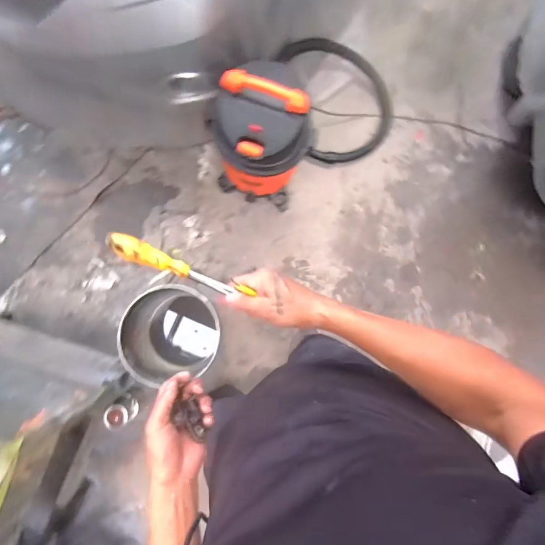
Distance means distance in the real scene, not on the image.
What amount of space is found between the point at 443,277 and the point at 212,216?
0.99 meters

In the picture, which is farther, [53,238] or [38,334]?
[53,238]

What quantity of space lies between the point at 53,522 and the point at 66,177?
1188 mm

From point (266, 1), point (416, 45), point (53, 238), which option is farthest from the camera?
point (416, 45)

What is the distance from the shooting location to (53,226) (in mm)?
1292

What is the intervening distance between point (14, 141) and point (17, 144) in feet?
0.15

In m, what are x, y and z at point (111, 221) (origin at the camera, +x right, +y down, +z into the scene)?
(-0.628, -0.198, 1.294)

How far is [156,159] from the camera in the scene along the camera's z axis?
1.37 m

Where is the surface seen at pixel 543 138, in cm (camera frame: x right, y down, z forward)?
(87.1, -43.1, 107.1)

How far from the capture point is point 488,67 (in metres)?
1.39

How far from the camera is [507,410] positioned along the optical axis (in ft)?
1.06

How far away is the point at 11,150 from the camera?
4.331ft

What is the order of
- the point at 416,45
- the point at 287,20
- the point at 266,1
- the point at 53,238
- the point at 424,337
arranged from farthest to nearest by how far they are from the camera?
the point at 416,45
the point at 53,238
the point at 287,20
the point at 266,1
the point at 424,337

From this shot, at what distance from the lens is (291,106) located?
0.89m

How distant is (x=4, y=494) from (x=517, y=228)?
1827mm

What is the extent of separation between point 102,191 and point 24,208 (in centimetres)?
31.3

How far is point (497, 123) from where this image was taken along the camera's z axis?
4.473 feet

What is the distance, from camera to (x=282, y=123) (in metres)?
0.91

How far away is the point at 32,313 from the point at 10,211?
414 millimetres

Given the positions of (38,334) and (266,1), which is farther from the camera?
(38,334)

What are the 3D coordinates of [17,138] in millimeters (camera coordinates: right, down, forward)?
(-1037, -542, 1351)

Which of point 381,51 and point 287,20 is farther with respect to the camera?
point 381,51

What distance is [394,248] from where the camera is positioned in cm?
138.3
